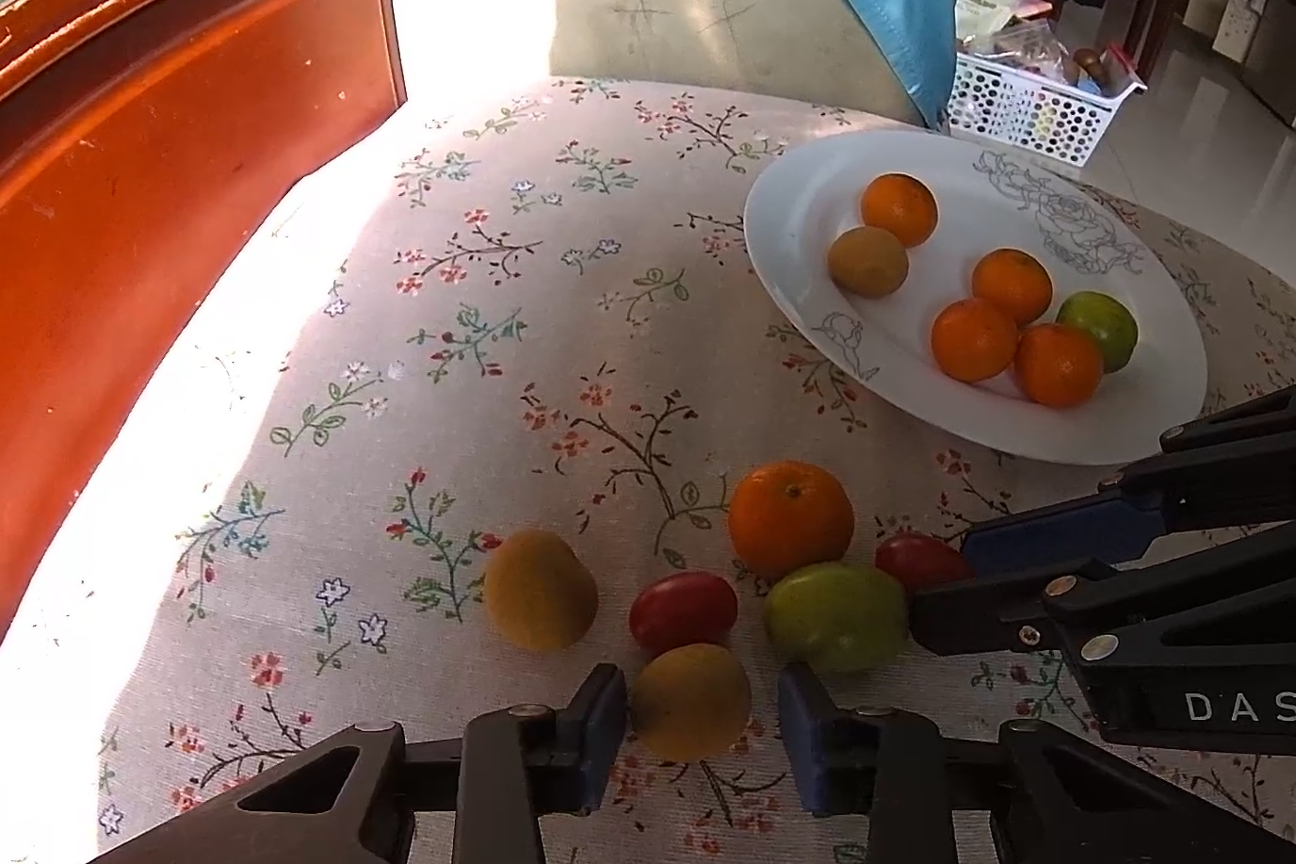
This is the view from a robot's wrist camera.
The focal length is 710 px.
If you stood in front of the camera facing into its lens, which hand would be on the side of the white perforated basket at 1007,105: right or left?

left

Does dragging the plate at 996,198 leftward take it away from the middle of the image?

no

